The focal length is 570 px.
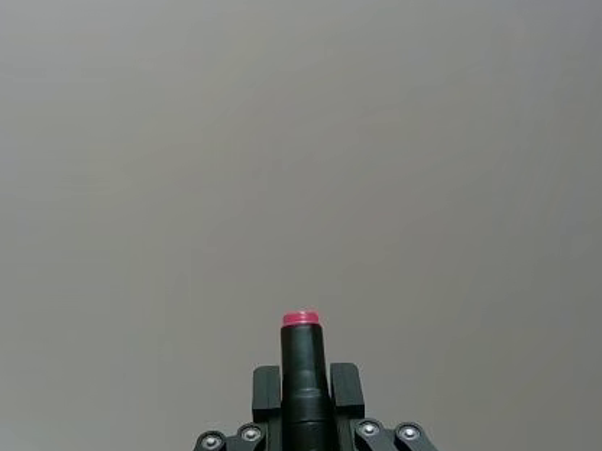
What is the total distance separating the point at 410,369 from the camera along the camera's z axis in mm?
315

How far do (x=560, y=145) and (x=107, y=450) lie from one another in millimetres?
374

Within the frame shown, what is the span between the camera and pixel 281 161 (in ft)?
1.079

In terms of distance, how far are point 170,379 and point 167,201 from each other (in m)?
0.124

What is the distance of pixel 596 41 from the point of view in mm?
251

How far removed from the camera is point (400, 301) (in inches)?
12.28

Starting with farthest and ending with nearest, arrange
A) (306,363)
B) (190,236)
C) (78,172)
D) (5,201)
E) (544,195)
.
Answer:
(5,201), (78,172), (190,236), (544,195), (306,363)

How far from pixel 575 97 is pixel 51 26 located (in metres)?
0.338

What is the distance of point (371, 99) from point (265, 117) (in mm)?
65

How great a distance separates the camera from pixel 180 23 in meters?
0.344

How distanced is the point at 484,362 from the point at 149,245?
0.221m

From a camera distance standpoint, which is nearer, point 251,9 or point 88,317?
point 251,9

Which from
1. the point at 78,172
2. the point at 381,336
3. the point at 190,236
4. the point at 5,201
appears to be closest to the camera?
the point at 381,336

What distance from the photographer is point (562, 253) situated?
0.272 metres

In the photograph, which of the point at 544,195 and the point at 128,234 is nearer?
the point at 544,195

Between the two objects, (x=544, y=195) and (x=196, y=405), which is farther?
(x=196, y=405)

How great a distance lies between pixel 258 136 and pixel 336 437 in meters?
0.223

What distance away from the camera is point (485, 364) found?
297 millimetres

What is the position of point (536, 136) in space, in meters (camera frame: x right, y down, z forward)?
(0.111, -0.042, 0.268)

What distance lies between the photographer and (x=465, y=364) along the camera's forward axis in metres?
0.302

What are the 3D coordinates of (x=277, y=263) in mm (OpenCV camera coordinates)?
(-14, 23, 341)

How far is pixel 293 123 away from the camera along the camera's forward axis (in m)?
0.322

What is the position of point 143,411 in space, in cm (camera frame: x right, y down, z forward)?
(-11.2, 13.3, 40.6)
